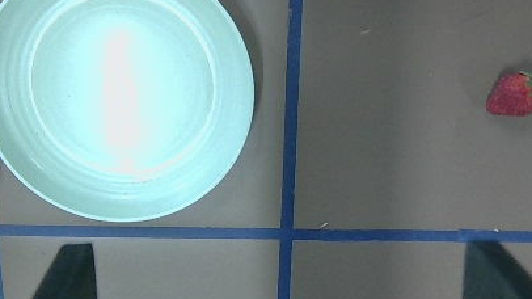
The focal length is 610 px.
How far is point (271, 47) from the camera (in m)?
0.451
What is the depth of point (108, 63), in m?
0.449
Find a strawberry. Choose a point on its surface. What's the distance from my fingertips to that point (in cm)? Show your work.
Where the fingertips would meet: at (278, 254), depth ~ 15.9 cm
Strawberry: at (516, 95), depth ~ 43.2 cm
Forward = object depth - fingertip depth = 43.2 - 15.9 = 27.3 cm
Right of the fingertips ~ 18.8 cm
Down from the fingertips ~ -4.6 cm
Total distance = sqrt(forward**2 + right**2 + down**2) = sqrt(27.3**2 + 18.8**2 + (-4.6)**2) = 33.5 cm
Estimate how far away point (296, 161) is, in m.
0.475
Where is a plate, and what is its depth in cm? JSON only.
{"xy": [114, 75], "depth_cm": 45.1}
